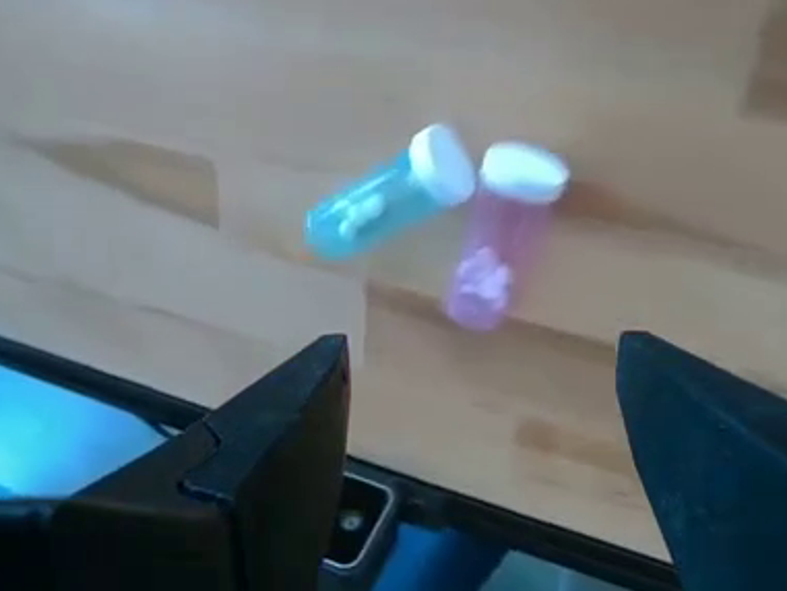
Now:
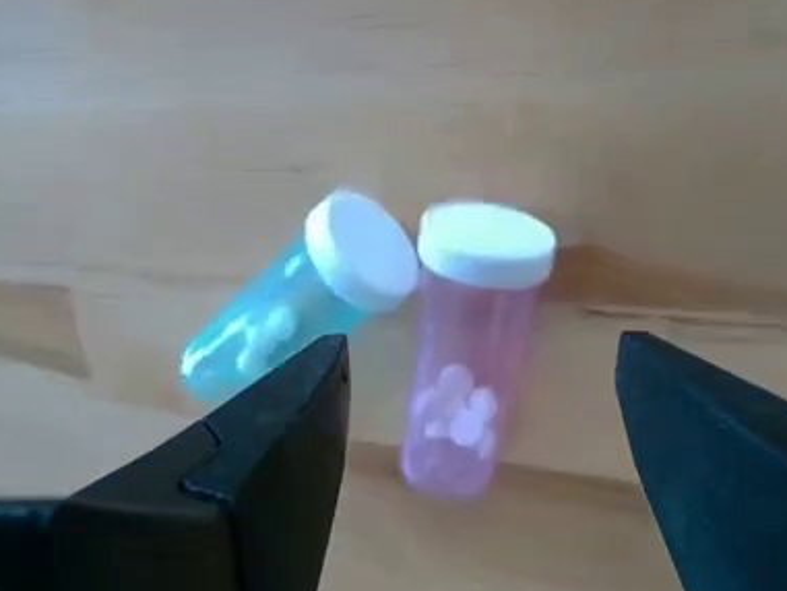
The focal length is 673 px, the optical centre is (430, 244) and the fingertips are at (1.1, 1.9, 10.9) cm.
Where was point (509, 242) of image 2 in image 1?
[539, 174]
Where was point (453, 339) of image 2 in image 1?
[490, 230]
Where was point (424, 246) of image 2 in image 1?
[484, 169]
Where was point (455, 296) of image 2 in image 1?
[497, 203]
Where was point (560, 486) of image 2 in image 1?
[548, 337]
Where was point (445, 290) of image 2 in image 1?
[491, 198]
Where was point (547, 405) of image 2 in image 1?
[546, 282]
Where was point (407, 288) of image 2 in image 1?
[469, 193]
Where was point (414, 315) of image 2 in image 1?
[468, 211]
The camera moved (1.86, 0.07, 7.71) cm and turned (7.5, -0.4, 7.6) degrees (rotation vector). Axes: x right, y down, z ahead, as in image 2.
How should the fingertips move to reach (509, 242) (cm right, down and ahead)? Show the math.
Same point in image 1: (539, 174)
Lens distortion: small
Without the rotation = (539, 174) rotated by (-7.5, 0.4, -7.6) degrees = (539, 248)
Disparity in x = 539 − 509 = 30 px
Pixels from centre = 539 − 430 = 109 px
Depth = (focal length × move right − pixels from centre × move ahead) / disparity = (673 × 1.86 − 109 × 7.71) / 30 = (1251.78 − 840.39) / 30 = 411.39 / 30 = 13.7 cm
Right of the camera = (x − centre x) × depth / focal length = (509 − 430) × 13.7 / 673 = 1.6 cm
Down from the camera = (y − centre y) × depth / focal length = (242 − 244) × 13.7 / 673 = 0.0 cm
Offset = (right, down, depth) − fingertips = (1.6, 0.0, 13.7) − (1.1, 1.9, 10.9) = (0.5, -1.9, 2.8) cm
Between the fingers? no
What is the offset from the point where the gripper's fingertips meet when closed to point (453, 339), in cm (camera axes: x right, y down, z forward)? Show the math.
Same point in image 1: (490, 230)
Lens distortion: small
Without the rotation = (490, 230) rotated by (-7.5, 0.4, -7.6) degrees = (499, 310)
Disparity in x = 499 − 453 = 46 px
Pixels from centre = 499 − 430 = 69 px
Depth = (focal length × move right − pixels from centre × move ahead) / disparity = (673 × 1.86 − 69 × 7.71) / 46 = (1251.78 − 531.99) / 46 = 719.79 / 46 = 15.6 cm
Right of the camera = (x − centre x) × depth / focal length = (453 − 430) × 15.6 / 673 = 0.5 cm
Down from the camera = (y − centre y) × depth / focal length = (339 − 244) × 15.6 / 673 = 2.2 cm
Offset = (right, down, depth) − fingertips = (0.5, 2.2, 15.6) − (1.1, 1.9, 10.9) = (-0.6, 0.3, 4.7) cm
Between the fingers? no
